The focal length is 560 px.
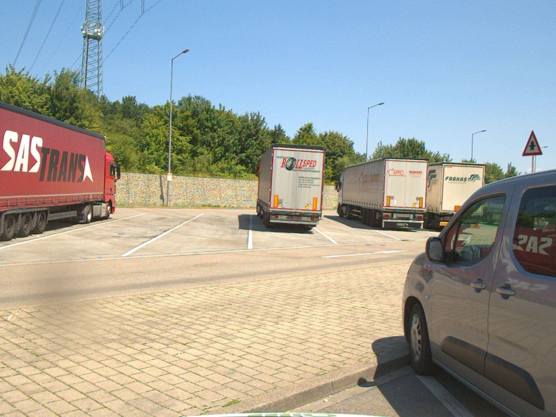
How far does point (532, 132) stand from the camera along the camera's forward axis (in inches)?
682

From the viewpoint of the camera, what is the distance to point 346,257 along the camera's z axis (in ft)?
52.6

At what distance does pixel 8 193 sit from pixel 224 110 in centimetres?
4296

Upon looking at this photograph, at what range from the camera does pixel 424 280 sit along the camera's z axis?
5.20 m

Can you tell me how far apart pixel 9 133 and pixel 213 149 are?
39.7 metres

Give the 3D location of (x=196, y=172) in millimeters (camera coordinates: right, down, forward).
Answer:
(-7809, -3261, 53286)

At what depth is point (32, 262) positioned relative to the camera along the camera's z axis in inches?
525

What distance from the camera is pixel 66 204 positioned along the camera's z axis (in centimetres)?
2235

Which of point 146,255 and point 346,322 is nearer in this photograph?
point 346,322

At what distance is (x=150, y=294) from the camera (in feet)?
26.8

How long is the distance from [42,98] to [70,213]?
904 inches

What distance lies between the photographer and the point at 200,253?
16789 millimetres

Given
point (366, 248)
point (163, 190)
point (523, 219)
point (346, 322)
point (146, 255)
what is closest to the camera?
point (523, 219)

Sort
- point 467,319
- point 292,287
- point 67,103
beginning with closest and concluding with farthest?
point 467,319 → point 292,287 → point 67,103

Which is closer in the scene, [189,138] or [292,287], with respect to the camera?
[292,287]

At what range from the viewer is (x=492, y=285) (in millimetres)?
3793

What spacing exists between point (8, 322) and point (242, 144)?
177 ft

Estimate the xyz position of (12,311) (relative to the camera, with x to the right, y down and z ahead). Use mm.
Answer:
(-3185, 1180, 6649)

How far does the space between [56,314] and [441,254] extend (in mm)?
4530

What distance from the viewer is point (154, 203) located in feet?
155

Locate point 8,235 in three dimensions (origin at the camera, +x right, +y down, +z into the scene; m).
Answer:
(-8.38, 0.80, 17.21)

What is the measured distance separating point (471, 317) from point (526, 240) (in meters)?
0.85

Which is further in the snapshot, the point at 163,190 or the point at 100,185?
the point at 163,190
